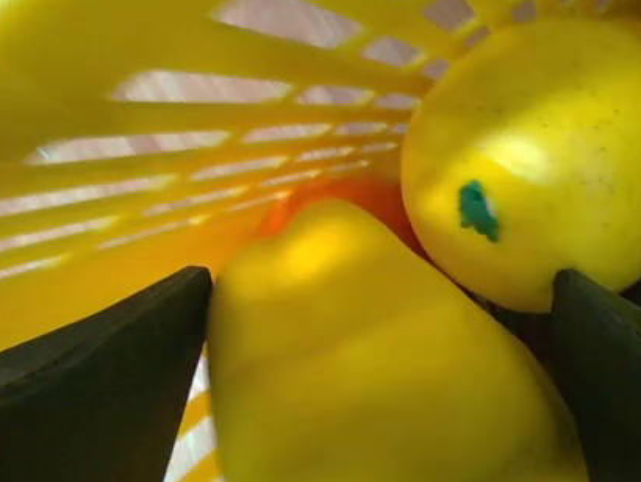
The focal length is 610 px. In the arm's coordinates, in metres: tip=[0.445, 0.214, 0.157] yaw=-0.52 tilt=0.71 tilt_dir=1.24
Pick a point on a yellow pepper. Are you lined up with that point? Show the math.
Yellow pepper: at (363, 413)
Spot straight below the gripper: (380, 285)
Error right in the picture ≈ 0.004 m
Error up in the picture ≈ -0.014 m
Picture right, in the arm's axes = (cos(yaw), sin(yaw)) = (cos(-0.52), sin(-0.52)) = (0.868, -0.497)
Picture up, in the arm's axes = (-sin(yaw), cos(yaw)) = (0.497, 0.868)
Move = error right · picture right + error up · picture up = 0.004 · (0.868, -0.497) + (-0.014) · (0.497, 0.868) = (-0.003, -0.014) m
Target = tip + move = (0.445, 0.214) + (-0.003, -0.014) = (0.442, 0.200) m
Distance to move = √((-0.003)² + (-0.014)²) = 0.014 m
Lined up (within 0.02 m)? 0.014 < 0.02, so yes
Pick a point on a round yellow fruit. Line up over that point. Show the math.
Round yellow fruit: at (560, 155)
Spot straight below the gripper: (380, 285)
Error right in the picture ≈ 0.043 m
Error up in the picture ≈ 0.032 m
Picture right, in the arm's axes = (cos(yaw), sin(yaw)) = (cos(-0.52), sin(-0.52)) = (0.868, -0.497)
Picture up, in the arm's axes = (-sin(yaw), cos(yaw)) = (0.497, 0.868)
Move = error right · picture right + error up · picture up = 0.043 · (0.868, -0.497) + 0.032 · (0.497, 0.868) = (0.053, 0.006) m
Target = tip + move = (0.445, 0.214) + (0.053, 0.006) = (0.498, 0.220) m
Distance to move = √(0.053² + 0.006²) = 0.053 m
Lined up to begin with (within 0.02 m)? 0.053 ≥ 0.02, so no
